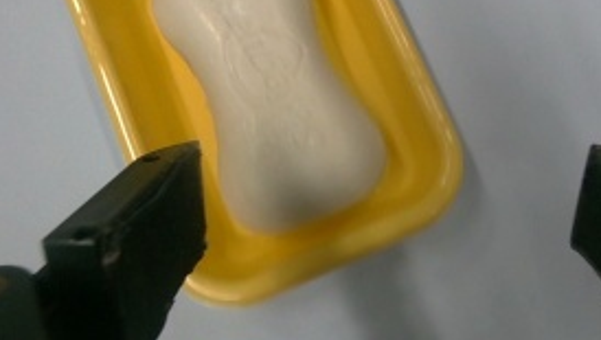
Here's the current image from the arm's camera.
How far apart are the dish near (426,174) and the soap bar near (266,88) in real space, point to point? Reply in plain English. About 5.4 centimetres.
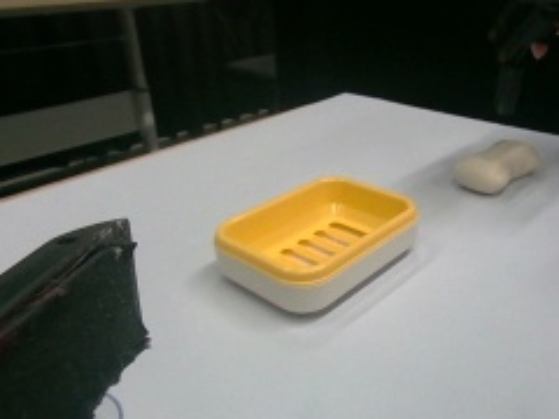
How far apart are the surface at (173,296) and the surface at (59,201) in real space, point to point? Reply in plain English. About 21.0 centimetres.
